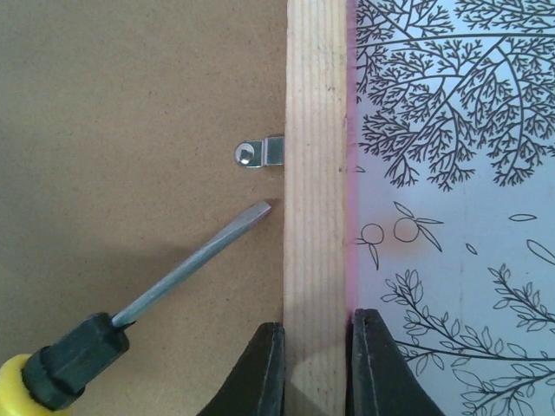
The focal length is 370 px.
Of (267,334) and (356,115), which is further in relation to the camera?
(356,115)

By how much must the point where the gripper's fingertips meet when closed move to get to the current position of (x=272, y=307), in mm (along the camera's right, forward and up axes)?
(-7, 6, 8)

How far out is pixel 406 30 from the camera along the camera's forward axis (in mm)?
104

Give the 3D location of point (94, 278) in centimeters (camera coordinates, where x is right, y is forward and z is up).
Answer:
(-5.8, 12.1, -2.3)

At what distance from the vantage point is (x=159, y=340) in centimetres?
11.1

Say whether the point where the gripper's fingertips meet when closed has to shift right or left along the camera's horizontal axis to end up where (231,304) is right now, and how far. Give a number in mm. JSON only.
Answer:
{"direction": "left", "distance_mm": 19}

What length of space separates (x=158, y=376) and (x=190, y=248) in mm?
39

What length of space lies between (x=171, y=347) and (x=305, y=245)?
54 mm

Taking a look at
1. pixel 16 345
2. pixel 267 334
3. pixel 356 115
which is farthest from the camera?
pixel 16 345

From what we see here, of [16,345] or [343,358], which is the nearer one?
[343,358]

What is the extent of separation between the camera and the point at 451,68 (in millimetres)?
99

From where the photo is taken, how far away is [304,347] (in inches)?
3.34

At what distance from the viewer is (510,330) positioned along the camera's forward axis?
3.49 inches

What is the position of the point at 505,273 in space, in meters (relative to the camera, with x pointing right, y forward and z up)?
(0.057, 0.090, -0.016)

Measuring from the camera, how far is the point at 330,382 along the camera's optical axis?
83 millimetres

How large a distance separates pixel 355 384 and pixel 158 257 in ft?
0.23

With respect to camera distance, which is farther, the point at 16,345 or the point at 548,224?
the point at 16,345

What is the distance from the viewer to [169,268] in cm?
11.2

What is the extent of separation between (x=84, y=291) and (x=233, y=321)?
0.05 m

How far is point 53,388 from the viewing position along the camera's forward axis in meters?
0.08

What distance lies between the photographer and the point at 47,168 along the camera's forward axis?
132 mm

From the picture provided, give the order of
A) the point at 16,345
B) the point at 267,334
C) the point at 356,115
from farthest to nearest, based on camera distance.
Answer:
the point at 16,345
the point at 356,115
the point at 267,334

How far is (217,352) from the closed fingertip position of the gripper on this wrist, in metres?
0.03

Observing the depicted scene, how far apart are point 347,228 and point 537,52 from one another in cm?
6.7

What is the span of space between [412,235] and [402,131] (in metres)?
0.03

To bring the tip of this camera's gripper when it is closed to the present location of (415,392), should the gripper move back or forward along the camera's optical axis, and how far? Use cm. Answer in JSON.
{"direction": "back", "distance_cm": 3.6}

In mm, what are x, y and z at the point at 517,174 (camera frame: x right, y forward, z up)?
(61, 91, 8)
